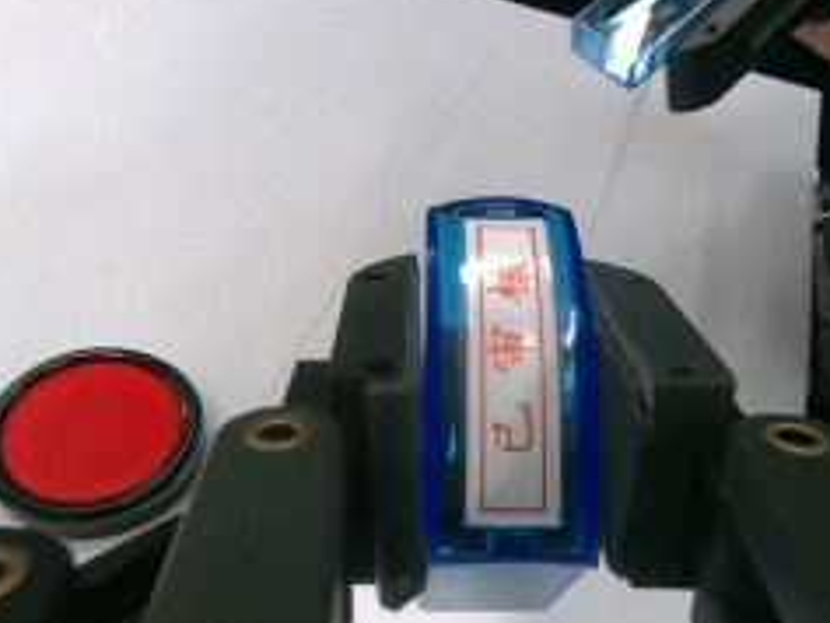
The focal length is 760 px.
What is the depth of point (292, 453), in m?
0.08
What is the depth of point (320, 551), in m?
0.06
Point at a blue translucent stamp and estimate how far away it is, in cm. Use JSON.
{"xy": [509, 330], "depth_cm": 10.1}
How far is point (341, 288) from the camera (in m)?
0.32
